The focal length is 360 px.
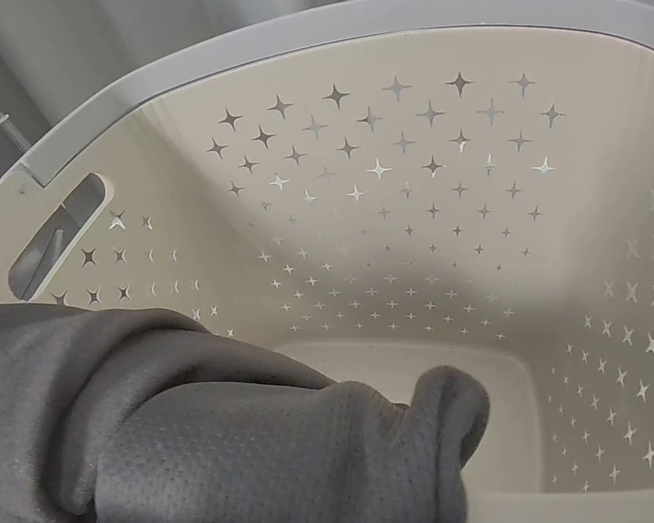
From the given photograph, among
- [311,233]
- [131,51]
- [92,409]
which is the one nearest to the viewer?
[92,409]

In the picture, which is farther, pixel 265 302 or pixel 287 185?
pixel 265 302

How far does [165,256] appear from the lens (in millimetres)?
278

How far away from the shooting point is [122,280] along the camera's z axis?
0.235 meters

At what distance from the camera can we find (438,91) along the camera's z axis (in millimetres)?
227

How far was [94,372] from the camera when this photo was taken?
6.9 cm

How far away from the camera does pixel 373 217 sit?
305 mm

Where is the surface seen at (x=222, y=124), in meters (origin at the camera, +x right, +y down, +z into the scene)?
(-0.076, -0.108, 0.265)

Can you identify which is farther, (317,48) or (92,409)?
(317,48)

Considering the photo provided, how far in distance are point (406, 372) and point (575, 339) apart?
179 millimetres

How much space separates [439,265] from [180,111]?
25.0cm

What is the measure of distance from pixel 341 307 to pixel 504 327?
173mm

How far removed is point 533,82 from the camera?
0.208 meters

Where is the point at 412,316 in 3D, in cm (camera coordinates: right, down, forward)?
(9.2, 5.6, 37.7)

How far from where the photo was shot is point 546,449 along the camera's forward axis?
290mm

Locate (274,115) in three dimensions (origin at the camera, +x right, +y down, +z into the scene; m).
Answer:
(-0.035, -0.107, 0.257)

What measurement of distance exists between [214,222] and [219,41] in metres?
0.154

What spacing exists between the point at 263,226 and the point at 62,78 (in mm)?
511

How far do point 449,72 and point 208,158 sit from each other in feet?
0.619

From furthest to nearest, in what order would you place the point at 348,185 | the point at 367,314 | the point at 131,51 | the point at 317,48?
the point at 131,51
the point at 367,314
the point at 348,185
the point at 317,48

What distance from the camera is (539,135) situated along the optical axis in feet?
0.746

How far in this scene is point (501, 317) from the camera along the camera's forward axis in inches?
13.48

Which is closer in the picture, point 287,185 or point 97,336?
point 97,336
